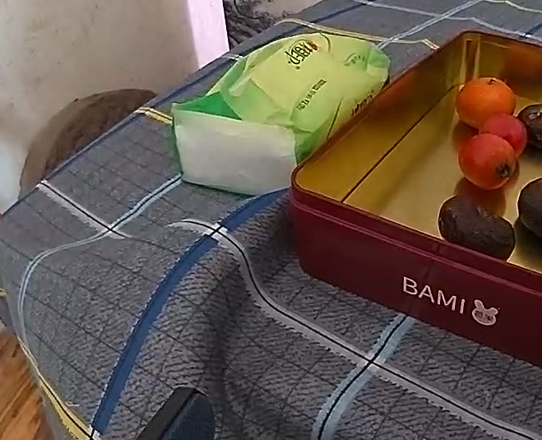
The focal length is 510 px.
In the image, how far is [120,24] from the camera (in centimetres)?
96.7

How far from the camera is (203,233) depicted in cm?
23.5

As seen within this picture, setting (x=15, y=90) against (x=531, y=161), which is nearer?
(x=531, y=161)

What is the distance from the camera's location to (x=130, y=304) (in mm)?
215

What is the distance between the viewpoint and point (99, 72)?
3.156ft

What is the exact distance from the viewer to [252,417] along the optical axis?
0.666ft

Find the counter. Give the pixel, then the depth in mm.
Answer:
(337,414), 188 mm

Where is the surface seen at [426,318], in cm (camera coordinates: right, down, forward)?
(6.8, 4.4, 21.4)

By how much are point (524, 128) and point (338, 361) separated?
7.62 inches

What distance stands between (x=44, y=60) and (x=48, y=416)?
2.640 ft

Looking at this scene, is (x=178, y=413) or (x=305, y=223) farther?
(x=305, y=223)

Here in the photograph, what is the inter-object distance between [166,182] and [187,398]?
0.797 feet

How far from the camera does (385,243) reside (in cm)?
20.0

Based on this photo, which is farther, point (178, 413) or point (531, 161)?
point (531, 161)

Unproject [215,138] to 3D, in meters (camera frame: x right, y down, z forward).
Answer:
(-0.033, -0.046, 0.289)

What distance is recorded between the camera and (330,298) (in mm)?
238

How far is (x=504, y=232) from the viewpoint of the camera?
215mm

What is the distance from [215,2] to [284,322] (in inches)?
39.93
